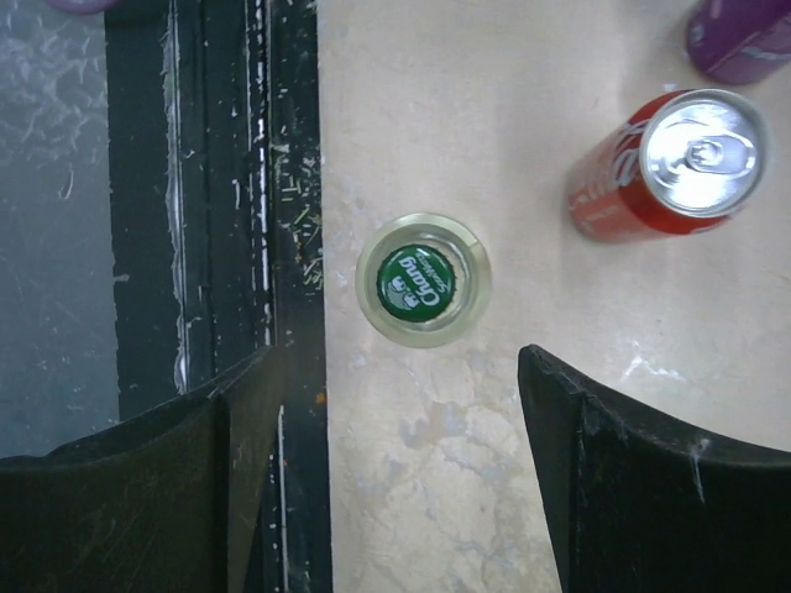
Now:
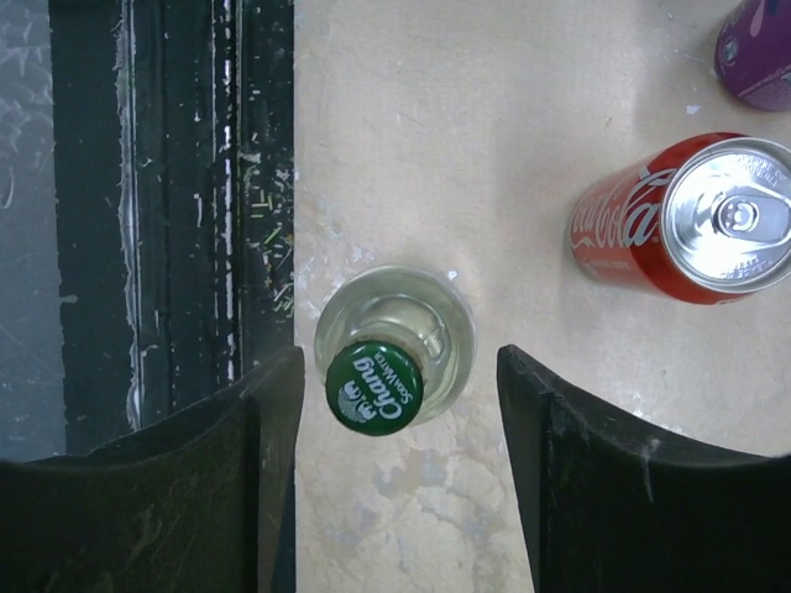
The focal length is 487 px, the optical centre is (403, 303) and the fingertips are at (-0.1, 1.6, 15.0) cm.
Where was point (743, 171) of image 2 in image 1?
[706, 118]
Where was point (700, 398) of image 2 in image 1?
[692, 343]
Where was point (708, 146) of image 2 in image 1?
[674, 98]
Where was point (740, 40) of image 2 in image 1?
[706, 22]
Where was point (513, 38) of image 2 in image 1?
[509, 33]
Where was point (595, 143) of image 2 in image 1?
[585, 120]
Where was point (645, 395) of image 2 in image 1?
[643, 343]
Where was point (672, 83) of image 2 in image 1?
[650, 65]
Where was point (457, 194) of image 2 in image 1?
[466, 170]
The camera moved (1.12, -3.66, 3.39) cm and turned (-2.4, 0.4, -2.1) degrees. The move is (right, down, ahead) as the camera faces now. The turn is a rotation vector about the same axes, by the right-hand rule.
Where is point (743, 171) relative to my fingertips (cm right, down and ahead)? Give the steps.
Same point in image 1: (706, 118)
Lens distortion: small
Without the rotation = (706, 118) rotated by (2.4, -0.4, 2.1) degrees = (713, 107)
Disparity in y = 107 - 171 = -64 px
Pixels from centre = 107 - 303 = -196 px
Depth = (focal length × move down - pixels from centre × move ahead) / disparity = (487 × (-3.66) - (-196) × 3.39) / (-64) = (-1782.42 - (-664.44)) / (-64) = -1117.98 / (-64) = 17.5 cm
Right of the camera ≈ 12.4 cm
Down from the camera ≈ -4.8 cm
From the fingertips = (right, down, depth) - fingertips = (12.4, -4.8, 17.5) - (-0.1, 1.6, 15.0) = (12.5, -6.4, 2.5) cm
Would closing now pinch that exact spot? no
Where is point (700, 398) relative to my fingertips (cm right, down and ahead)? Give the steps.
Same point in image 1: (692, 343)
Lens distortion: small
Without the rotation = (692, 343) rotated by (2.4, -0.4, 2.1) degrees = (685, 333)
Disparity in y = 333 - 398 = -65 px
Pixels from centre = 333 - 303 = 30 px
Depth = (focal length × move down - pixels from centre × move ahead) / disparity = (487 × (-3.66) - 30 × 3.39) / (-65) = (-1782.42 - 101.7) / (-65) = -1884.12 / (-65) = 29.0 cm
Right of the camera ≈ 17.9 cm
Down from the camera ≈ 5.7 cm
From the fingertips = (right, down, depth) - fingertips = (17.9, 5.7, 29.0) - (-0.1, 1.6, 15.0) = (18.0, 4.1, 14.0) cm
Would closing now pinch that exact spot? no
